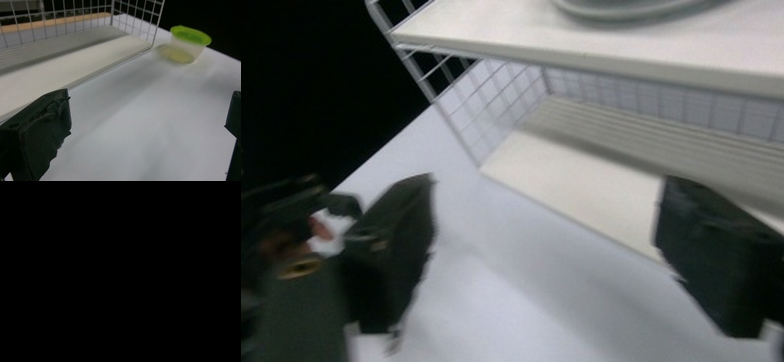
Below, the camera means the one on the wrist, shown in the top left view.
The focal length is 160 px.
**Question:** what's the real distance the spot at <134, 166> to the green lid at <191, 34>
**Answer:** 0.358 meters

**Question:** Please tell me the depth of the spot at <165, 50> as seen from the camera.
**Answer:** 0.448 meters

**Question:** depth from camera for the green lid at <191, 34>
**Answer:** 0.407 meters

